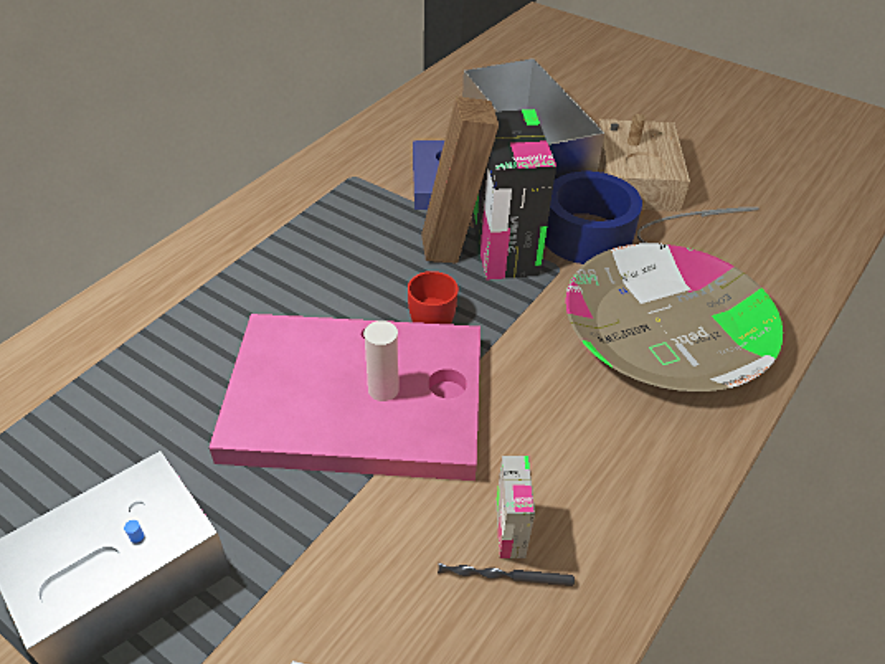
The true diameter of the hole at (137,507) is 1.1 cm.
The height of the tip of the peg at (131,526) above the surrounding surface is 1.3 cm.
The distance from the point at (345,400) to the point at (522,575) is 20.4 cm.
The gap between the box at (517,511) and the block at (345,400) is 2.5 cm.
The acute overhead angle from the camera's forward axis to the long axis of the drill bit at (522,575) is 87 degrees.
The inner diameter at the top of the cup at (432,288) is 4.3 cm.
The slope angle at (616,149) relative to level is 0 degrees.
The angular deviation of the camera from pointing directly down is 45 degrees.
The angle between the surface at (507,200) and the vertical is 0 degrees.
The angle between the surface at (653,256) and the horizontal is 33 degrees.
